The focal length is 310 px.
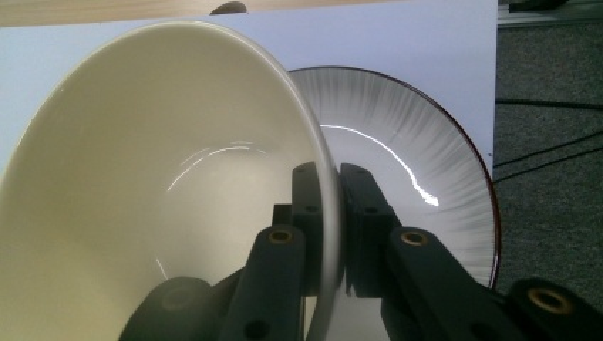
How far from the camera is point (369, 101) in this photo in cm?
18.0

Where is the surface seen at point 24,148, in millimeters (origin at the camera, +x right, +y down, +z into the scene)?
(-114, -9, 127)

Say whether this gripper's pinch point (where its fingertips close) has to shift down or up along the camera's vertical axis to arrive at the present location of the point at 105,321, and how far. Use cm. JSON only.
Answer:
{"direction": "down", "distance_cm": 5.9}

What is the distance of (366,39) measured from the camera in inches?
8.71

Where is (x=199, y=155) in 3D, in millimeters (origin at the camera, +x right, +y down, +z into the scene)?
(-55, -9, 168)

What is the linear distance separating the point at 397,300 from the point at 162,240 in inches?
5.41

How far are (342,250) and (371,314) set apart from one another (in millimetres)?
88

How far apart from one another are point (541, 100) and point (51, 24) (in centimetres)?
114.4

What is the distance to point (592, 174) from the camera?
2.605ft

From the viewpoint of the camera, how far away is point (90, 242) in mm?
146

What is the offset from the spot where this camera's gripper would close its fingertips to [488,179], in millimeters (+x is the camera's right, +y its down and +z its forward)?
(73, -5, 22)

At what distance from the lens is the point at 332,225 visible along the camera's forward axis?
78 millimetres

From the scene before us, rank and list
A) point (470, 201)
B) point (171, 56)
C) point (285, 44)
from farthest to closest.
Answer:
point (285, 44), point (470, 201), point (171, 56)

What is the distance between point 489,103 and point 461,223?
8.4cm

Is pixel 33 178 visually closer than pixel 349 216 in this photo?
No

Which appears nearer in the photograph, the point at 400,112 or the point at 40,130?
the point at 40,130

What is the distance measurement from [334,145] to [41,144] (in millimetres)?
145

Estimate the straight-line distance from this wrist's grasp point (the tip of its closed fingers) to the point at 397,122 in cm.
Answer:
8.3

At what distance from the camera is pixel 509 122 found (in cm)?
89.8

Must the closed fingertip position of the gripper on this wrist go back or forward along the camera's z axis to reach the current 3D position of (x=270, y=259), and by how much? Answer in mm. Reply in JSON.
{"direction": "back", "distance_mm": 50}

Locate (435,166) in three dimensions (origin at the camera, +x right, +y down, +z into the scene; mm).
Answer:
(70, -2, 159)

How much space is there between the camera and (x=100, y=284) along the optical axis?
14.4 centimetres

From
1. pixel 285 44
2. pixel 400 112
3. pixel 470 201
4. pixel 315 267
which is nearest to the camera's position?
pixel 315 267

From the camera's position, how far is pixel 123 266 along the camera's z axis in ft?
0.510

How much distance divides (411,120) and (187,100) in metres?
0.115

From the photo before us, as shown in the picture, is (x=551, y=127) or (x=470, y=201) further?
(x=551, y=127)

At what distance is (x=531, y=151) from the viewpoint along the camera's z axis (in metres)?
0.853
